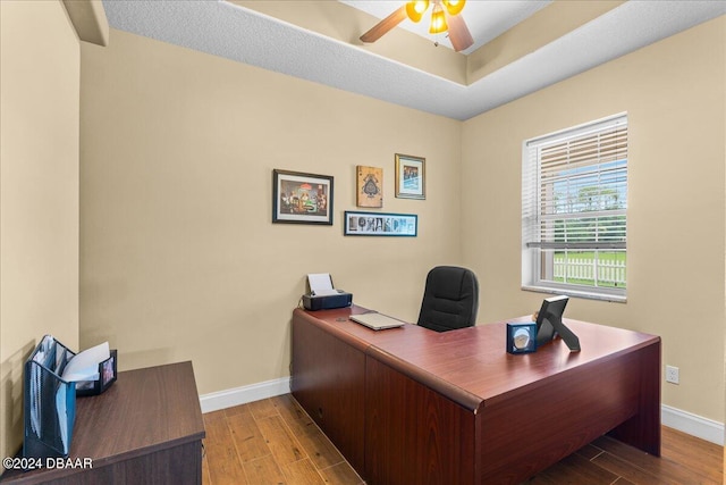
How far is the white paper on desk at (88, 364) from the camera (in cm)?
127.9
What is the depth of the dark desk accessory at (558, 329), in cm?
166.7
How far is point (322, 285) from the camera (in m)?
2.77
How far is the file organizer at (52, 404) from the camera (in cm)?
100.5
